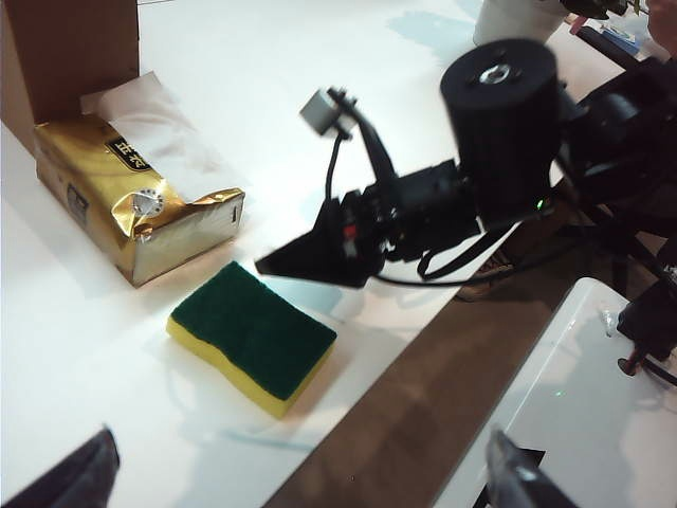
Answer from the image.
<question>Does the sponge lie left or right of the jaws?</question>
<answer>left</answer>
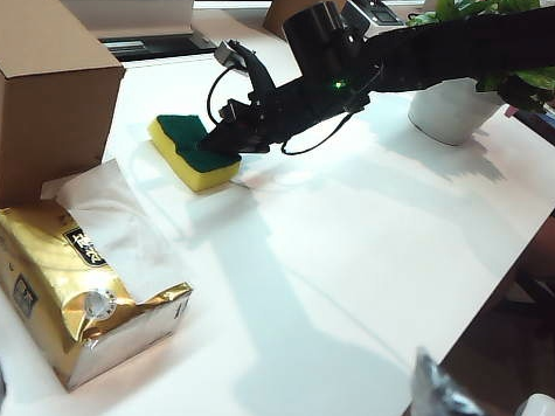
<question>Does the tissue pack lie left or right of the jaws?</question>
<answer>left</answer>
